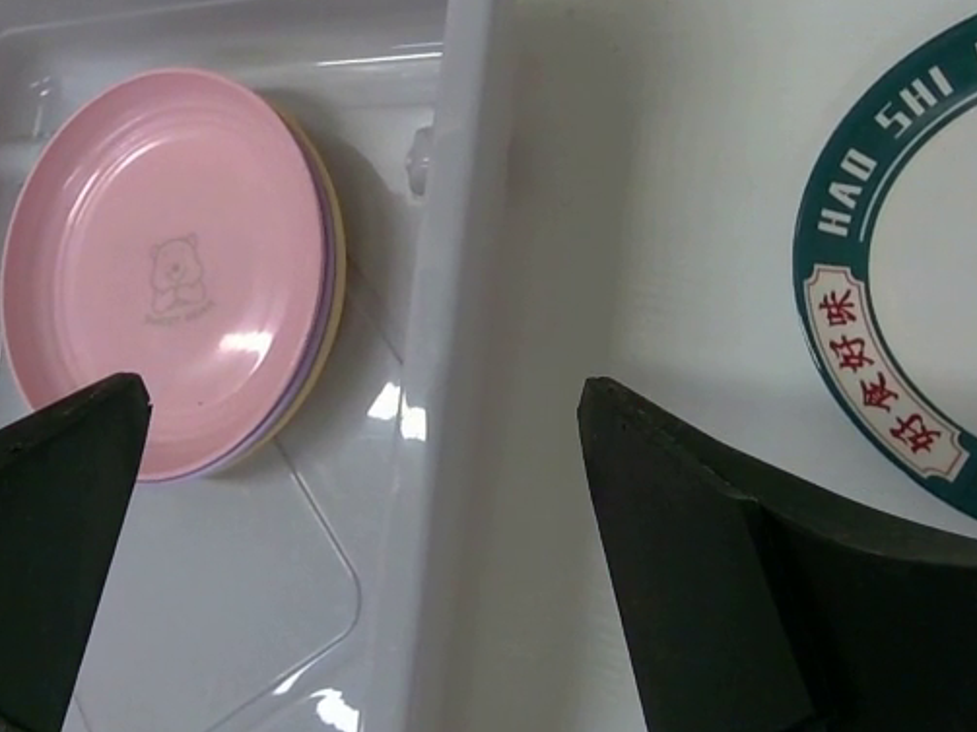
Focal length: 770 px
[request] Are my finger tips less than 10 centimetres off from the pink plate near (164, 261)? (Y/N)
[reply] N
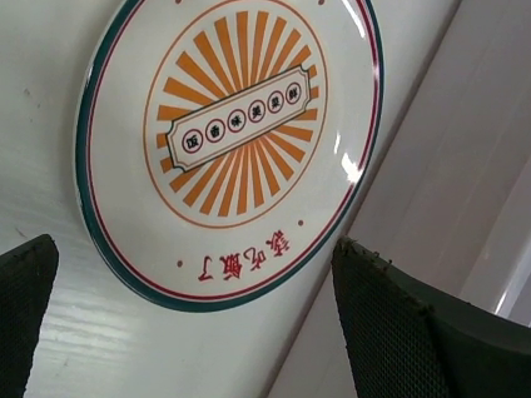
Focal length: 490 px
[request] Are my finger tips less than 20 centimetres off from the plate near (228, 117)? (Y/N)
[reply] Y
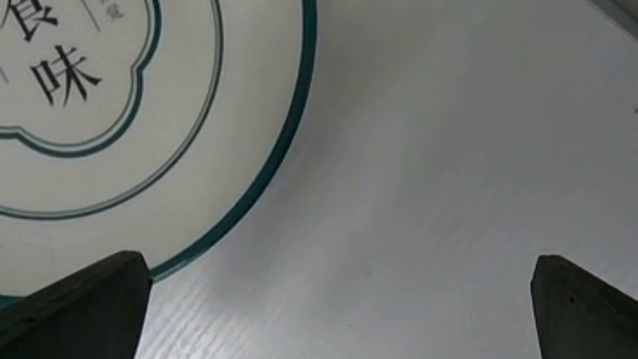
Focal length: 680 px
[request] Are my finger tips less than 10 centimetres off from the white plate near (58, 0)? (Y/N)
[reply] N
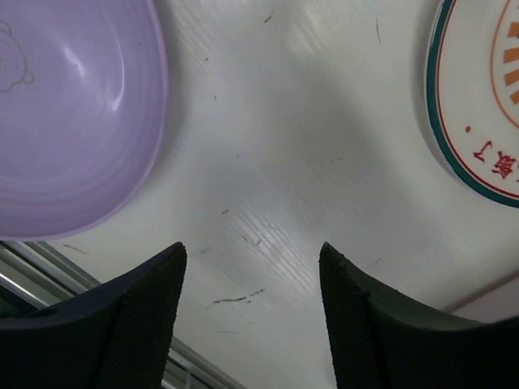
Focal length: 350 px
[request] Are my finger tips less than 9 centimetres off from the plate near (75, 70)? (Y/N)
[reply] N
